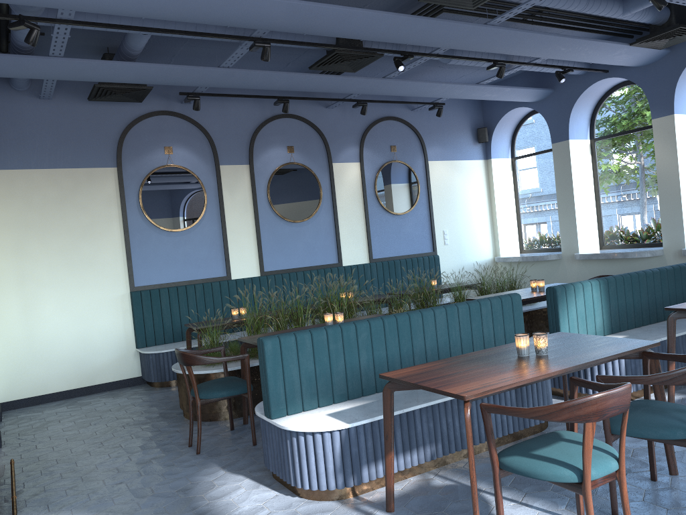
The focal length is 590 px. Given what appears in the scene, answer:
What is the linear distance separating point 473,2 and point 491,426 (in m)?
3.76

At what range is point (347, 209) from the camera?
8.87 meters

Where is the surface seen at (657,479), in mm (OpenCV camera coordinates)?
(1751, 1233, 3308)

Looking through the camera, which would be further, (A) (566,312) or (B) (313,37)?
(B) (313,37)

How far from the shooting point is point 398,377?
3100 mm

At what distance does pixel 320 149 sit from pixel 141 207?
2.72m

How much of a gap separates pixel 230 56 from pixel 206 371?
3.15 m

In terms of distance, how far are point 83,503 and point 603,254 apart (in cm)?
699

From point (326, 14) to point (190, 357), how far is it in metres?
3.03

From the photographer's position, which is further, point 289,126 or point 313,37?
point 289,126

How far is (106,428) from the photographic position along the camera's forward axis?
5.49 meters

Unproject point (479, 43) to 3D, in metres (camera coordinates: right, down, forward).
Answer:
(1.41, -2.19, 6.11)

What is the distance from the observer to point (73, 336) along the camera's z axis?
6.97m

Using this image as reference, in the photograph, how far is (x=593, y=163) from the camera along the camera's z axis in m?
9.03

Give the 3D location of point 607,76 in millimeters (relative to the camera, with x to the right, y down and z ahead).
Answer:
(3632, -2481, 8164)

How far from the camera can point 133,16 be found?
15.9ft

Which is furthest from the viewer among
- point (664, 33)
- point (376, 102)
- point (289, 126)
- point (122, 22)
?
point (376, 102)

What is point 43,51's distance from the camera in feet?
21.4

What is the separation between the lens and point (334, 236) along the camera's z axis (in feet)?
28.7

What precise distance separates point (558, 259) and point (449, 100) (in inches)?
124

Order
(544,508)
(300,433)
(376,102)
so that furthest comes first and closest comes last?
1. (376,102)
2. (300,433)
3. (544,508)

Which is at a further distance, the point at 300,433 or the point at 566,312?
the point at 566,312

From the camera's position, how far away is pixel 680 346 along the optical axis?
504 cm
